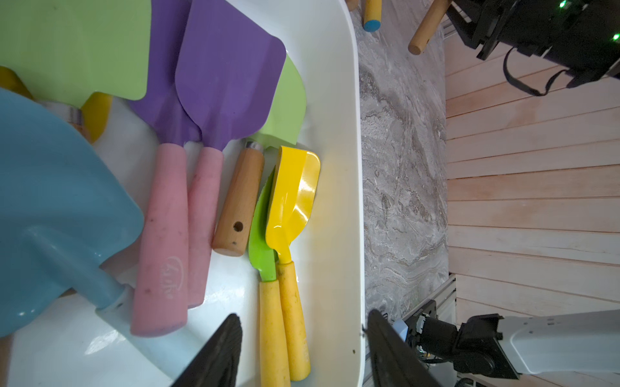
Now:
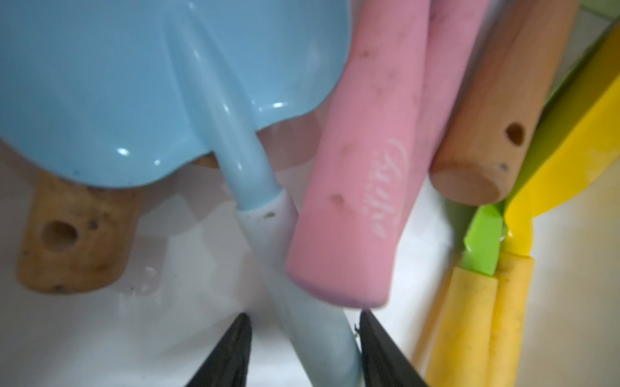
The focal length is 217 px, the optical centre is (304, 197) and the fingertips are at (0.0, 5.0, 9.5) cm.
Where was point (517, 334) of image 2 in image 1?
[297, 304]
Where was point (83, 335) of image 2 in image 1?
out of view
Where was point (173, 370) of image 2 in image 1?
out of view
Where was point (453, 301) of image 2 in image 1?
[261, 300]
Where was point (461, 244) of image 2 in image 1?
[256, 269]
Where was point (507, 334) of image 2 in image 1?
[292, 306]
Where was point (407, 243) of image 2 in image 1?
[227, 280]
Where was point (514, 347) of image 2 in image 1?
[298, 311]
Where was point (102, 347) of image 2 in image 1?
out of view
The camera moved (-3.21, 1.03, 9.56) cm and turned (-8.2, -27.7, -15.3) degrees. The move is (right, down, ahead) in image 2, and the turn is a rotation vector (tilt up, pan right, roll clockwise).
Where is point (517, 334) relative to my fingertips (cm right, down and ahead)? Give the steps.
In image 1: (297, 304)
Lens distortion: small
Without the rotation = (297, 304) rotated by (8.2, 27.7, 15.3) degrees = (379, 282)
Parallax in x = 379 − 517 = -138 px
Pixels from centre = 379 − 304 = 75 px
Depth = (focal length × move right − pixels from centre × move ahead) ÷ parallax = (217 × (-3.21) − 75 × 9.56) ÷ (-138) = (-696.57 − 717) ÷ (-138) = -1413.57 ÷ (-138) = 10.2 cm
Right of the camera ≈ 10.1 cm
Down from the camera ≈ 6.0 cm
From the fingertips = (right, down, depth) − fingertips = (10.1, 6.0, 10.2) − (0.0, 5.0, 9.5) = (10.1, 1.0, 0.7) cm
Is that point where the fingertips would close? no
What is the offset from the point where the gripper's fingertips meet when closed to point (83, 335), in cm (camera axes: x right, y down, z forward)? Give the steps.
In image 1: out of view, so can't triangulate
Depth ≈ 8.2 cm
Right of the camera ≈ -8.4 cm
Down from the camera ≈ 4.9 cm
From the fingertips = (right, down, depth) − fingertips = (-8.4, 4.9, 8.2) − (0.0, 5.0, 9.5) = (-8.4, -0.1, -1.3) cm
Is that point where the fingertips would close? no
